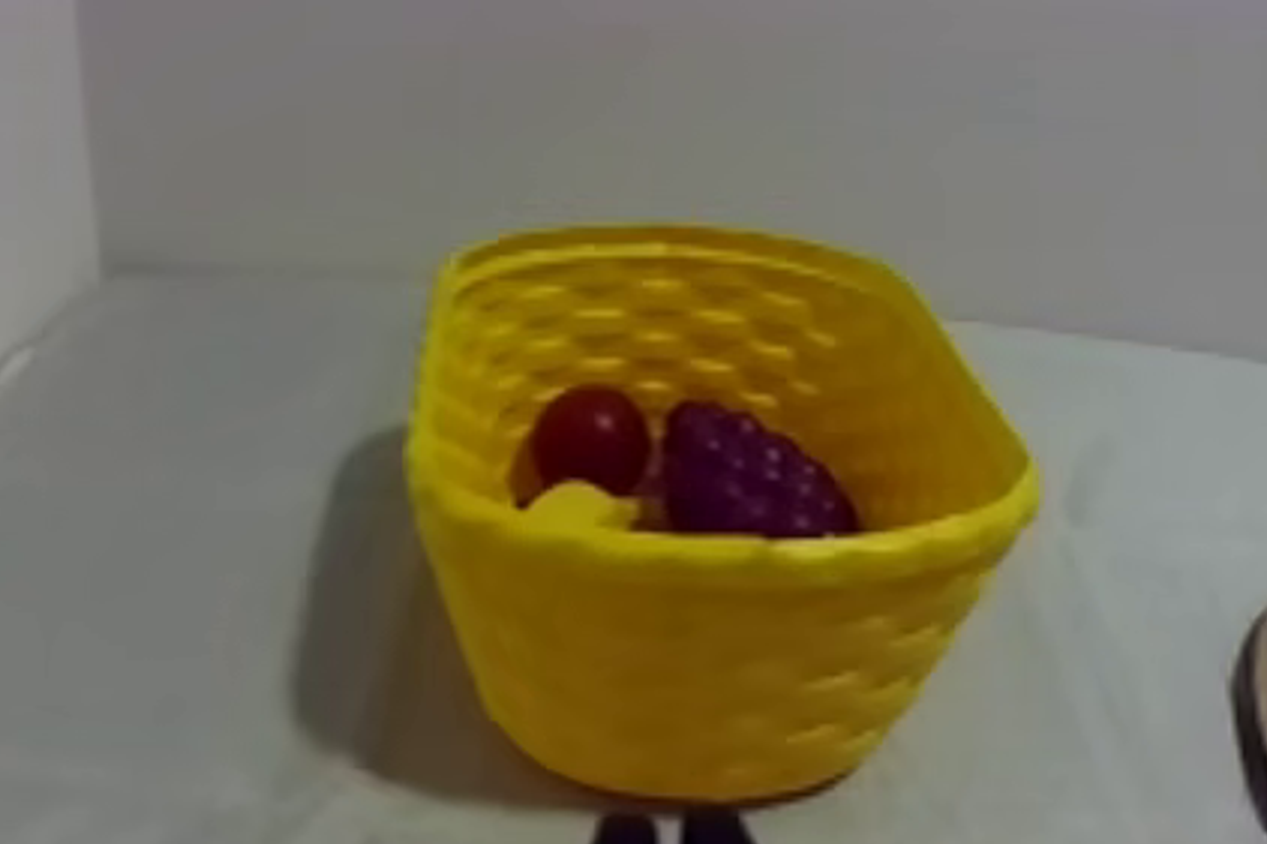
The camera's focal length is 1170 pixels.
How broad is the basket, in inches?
approximately 6.9 in
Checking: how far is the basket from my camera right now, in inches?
approximately 12.0 in
